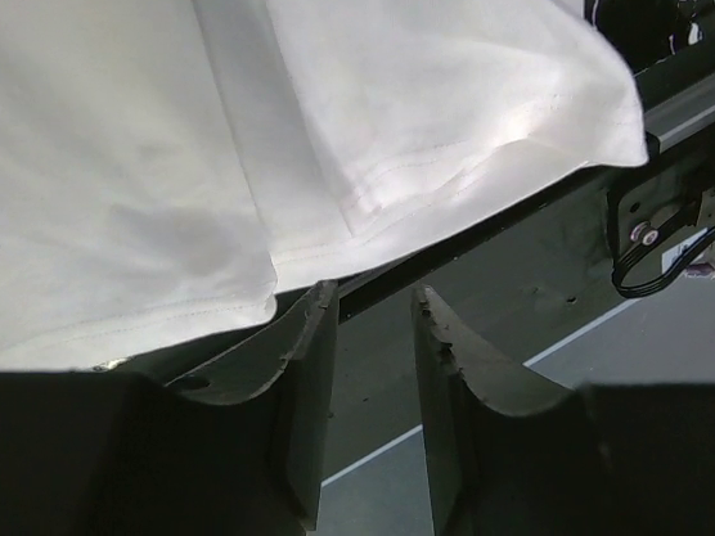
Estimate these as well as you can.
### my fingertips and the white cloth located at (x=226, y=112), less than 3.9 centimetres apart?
No.

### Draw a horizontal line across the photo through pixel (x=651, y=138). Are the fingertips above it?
No.

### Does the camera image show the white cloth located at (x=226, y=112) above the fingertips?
Yes.

